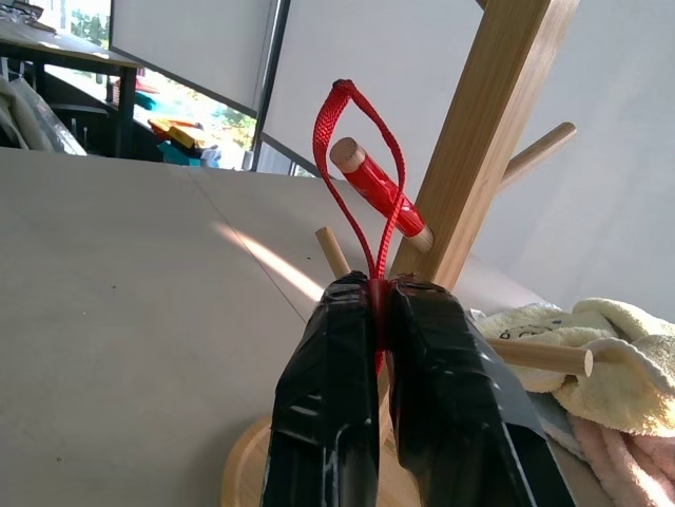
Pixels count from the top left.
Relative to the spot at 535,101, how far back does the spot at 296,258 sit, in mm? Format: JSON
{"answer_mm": 331}
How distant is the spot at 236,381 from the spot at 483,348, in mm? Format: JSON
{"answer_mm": 248}
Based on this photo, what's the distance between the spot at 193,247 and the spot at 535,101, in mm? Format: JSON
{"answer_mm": 362}
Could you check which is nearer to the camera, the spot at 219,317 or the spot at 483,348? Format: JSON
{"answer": "spot at 483,348"}
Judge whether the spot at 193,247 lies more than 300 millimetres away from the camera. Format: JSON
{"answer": true}
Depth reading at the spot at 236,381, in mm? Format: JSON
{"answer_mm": 286}
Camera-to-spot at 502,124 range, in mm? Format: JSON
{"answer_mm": 141}
